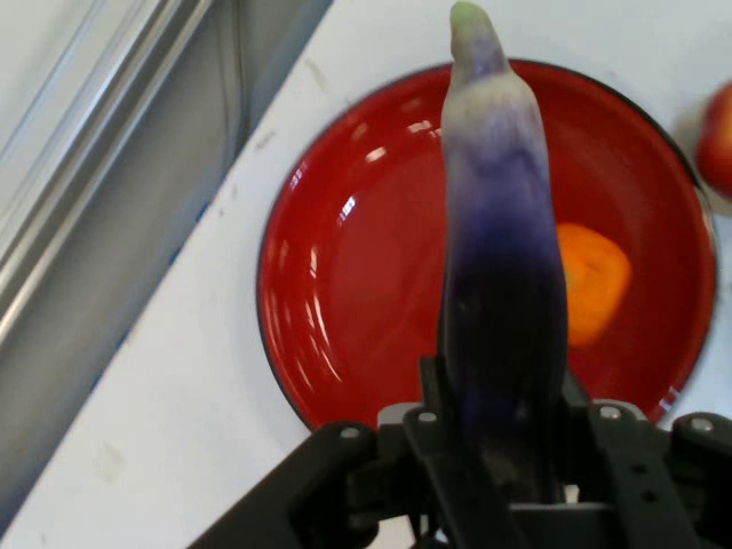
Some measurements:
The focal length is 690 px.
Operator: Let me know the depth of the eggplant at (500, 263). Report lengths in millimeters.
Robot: 143 mm
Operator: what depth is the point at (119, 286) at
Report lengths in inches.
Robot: 28.9 in
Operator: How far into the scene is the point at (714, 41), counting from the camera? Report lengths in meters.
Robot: 0.385 m
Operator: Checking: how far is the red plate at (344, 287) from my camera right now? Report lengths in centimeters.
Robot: 41.9 cm
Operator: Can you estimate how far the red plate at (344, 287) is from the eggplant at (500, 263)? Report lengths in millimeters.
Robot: 279 mm
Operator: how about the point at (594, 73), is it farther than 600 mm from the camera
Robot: no
